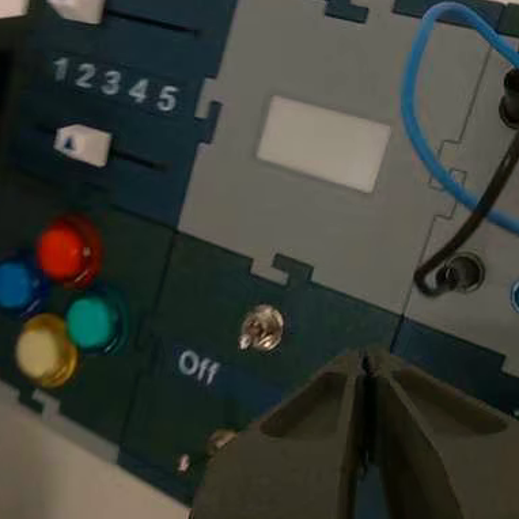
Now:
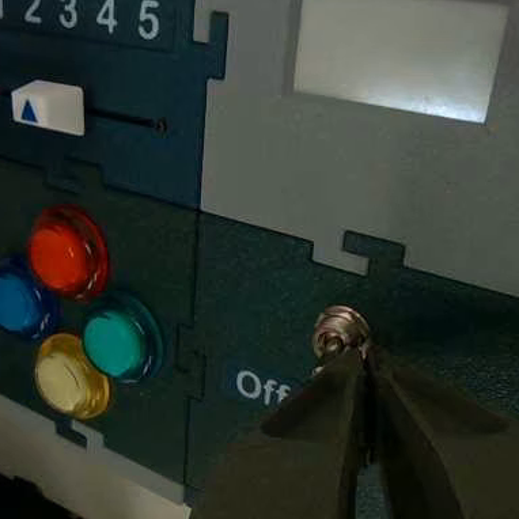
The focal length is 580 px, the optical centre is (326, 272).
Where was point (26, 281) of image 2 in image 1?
[28, 269]
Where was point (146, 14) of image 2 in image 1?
[166, 94]
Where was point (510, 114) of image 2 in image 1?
[385, 190]
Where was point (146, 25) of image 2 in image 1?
[163, 101]
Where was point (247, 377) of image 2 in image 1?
[189, 356]
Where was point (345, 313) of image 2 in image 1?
[267, 310]
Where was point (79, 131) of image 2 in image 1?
[102, 163]
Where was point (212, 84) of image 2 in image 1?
[202, 146]
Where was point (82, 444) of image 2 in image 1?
[38, 411]
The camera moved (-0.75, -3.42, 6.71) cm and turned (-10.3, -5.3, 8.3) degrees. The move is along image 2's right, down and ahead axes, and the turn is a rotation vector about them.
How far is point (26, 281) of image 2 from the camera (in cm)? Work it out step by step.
Match in image 1: (28, 269)
Lens distortion: small
Without the rotation = (28, 269) rotated by (10.3, 5.3, -8.3) degrees = (85, 204)
Shift in y = 204 - 281 = -77 px
Pixels from centre = 204 - 272 = -68 px
Depth = (focal length × move down - pixels from centre × move ahead) / shift = (580 × (-3.42) - (-68) × 6.71) / (-77) = (-1983.6 - (-456.28)) / (-77) = -1527.32 / (-77) = 19.8 cm
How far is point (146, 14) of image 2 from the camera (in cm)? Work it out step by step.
Match in image 1: (166, 94)
Lens distortion: small
Without the rotation = (166, 94) rotated by (10.3, 5.3, -8.3) degrees = (181, 1)
Shift in x = 181 - 146 = 35 px
Pixels from centre = 181 - 326 = -145 px
Depth = (focal length × move right - pixels from centre × move ahead) / shift = (580 × (-0.75) - (-145) × 6.71) / 35 = (-435 - (-972.95)) / 35 = 537.95 / 35 = 15.4 cm
